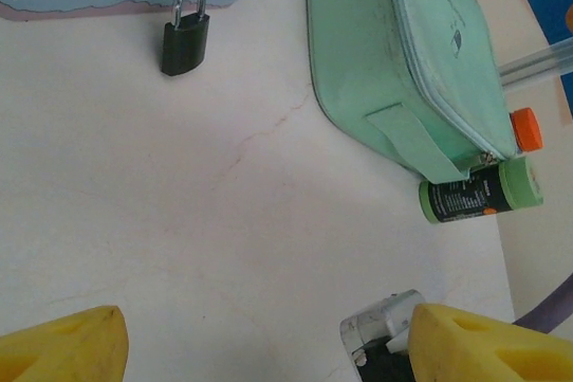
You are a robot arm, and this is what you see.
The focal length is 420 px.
What is the Euclidean distance from the gripper fingertips to the padlock? 17.5 cm
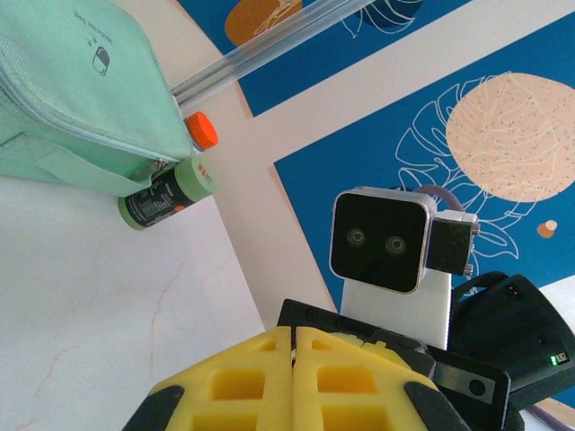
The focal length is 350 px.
What is the Euclidean distance from the gripper fingertips to the orange cap? 43.1 cm
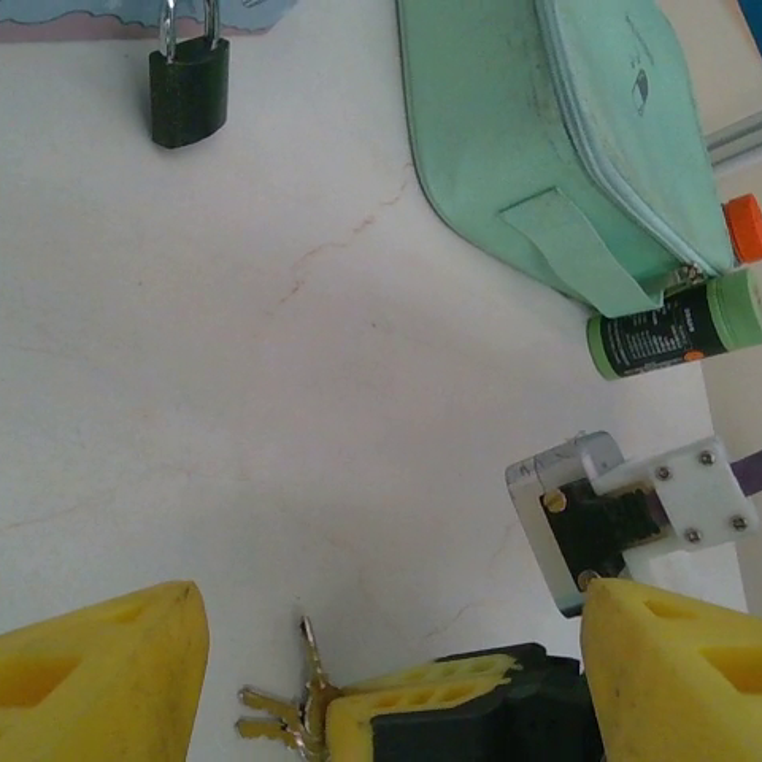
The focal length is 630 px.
What is the Euclidean distance from the gripper fingertips to the padlock? 17.7 cm
